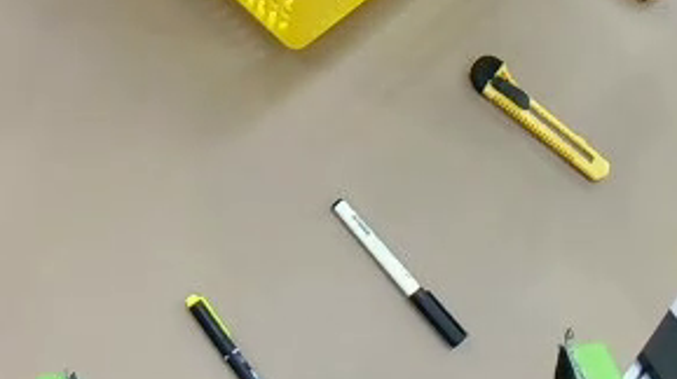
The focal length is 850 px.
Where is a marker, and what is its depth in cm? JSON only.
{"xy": [413, 291], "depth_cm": 59.4}
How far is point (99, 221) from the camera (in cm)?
58.5
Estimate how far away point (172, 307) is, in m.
0.567
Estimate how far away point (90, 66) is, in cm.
63.9
